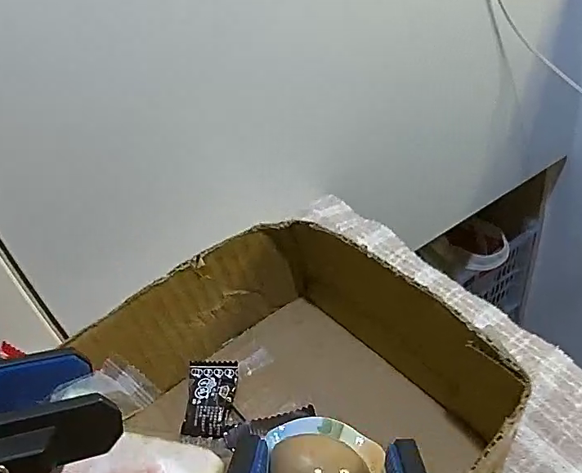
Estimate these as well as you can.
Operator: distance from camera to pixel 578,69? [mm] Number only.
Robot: 530
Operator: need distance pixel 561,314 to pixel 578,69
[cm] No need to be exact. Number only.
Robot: 42
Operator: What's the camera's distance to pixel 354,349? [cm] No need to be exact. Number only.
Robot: 27
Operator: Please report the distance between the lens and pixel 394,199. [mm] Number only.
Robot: 467
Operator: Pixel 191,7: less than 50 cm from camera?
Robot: yes
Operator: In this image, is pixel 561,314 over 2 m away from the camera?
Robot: no
